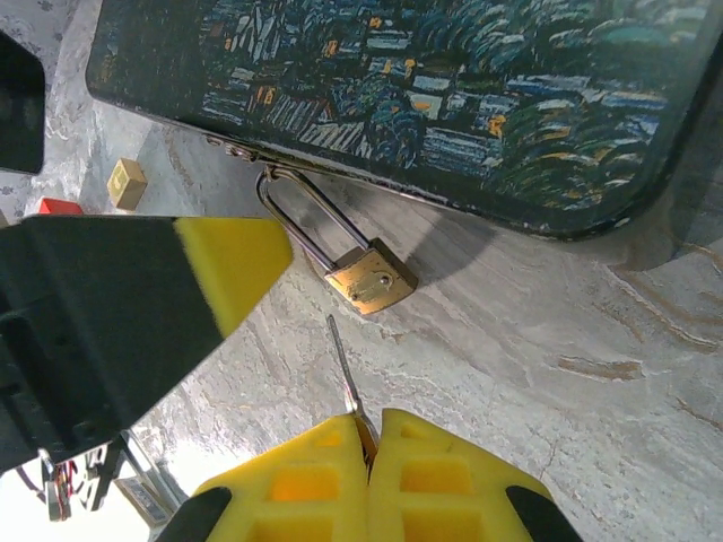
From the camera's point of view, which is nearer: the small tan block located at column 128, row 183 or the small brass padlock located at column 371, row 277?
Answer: small brass padlock
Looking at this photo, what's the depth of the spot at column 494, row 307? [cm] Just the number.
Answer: 16.3
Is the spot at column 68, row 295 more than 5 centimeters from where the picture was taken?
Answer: Yes.
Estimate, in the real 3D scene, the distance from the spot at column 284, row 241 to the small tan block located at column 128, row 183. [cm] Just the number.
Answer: 25.5
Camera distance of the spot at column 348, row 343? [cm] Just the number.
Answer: 20.5
